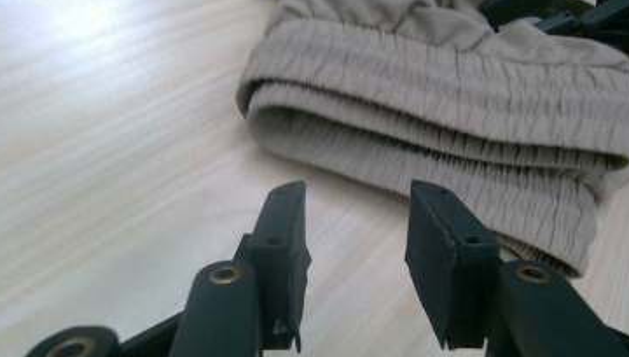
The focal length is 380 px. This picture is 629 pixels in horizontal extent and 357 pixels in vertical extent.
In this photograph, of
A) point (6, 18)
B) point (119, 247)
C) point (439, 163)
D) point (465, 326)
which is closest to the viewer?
point (465, 326)

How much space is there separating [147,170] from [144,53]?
0.252ft

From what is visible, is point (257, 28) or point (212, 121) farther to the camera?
point (257, 28)

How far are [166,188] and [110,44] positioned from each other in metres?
0.098

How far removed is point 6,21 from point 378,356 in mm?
246

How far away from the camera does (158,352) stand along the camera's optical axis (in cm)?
6.4

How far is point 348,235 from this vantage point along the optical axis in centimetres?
17.1

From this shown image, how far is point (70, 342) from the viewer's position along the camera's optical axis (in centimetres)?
5.7

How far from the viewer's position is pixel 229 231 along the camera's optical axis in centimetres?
16.1

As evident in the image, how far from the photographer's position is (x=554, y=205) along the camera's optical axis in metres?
0.164

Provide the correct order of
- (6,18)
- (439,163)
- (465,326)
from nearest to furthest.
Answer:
(465,326) < (439,163) < (6,18)

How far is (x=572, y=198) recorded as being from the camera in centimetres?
16.4

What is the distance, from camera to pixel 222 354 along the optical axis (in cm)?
5.3

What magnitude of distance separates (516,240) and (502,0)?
16.4cm

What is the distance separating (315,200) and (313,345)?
6.4cm

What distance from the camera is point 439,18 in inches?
6.67

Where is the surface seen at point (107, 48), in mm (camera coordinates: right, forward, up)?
(-110, 205, 69)

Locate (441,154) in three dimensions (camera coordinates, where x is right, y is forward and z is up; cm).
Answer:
(5.8, 17.3, 1.1)

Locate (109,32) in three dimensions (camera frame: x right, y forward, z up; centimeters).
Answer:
(-11.3, 21.2, 8.0)

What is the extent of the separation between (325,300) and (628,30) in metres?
0.221

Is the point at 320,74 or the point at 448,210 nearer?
the point at 448,210

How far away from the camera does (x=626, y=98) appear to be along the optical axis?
0.156 m

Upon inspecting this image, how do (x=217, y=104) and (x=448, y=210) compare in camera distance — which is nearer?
(x=448, y=210)
